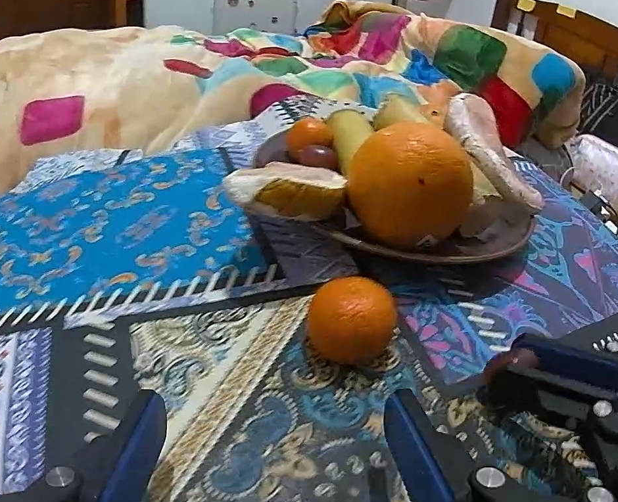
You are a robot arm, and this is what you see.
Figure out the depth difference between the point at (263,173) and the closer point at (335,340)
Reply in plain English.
Depth-wise, the point at (263,173) exceeds the point at (335,340) by 1.1 inches.

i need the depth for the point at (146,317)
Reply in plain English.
The point at (146,317) appears at a camera distance of 6.8 inches.

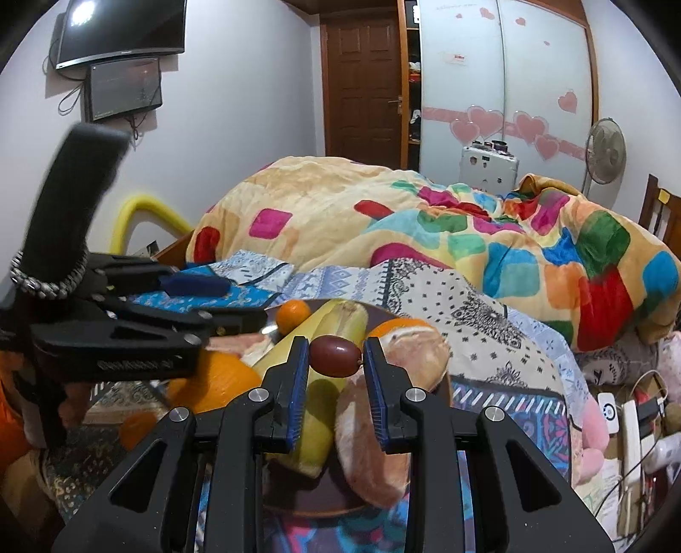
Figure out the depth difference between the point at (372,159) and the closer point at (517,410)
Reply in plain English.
Depth-wise, the point at (372,159) exceeds the point at (517,410) by 88.1 inches.

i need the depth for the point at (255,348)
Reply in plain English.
The point at (255,348) appears at a camera distance of 8.0 inches.

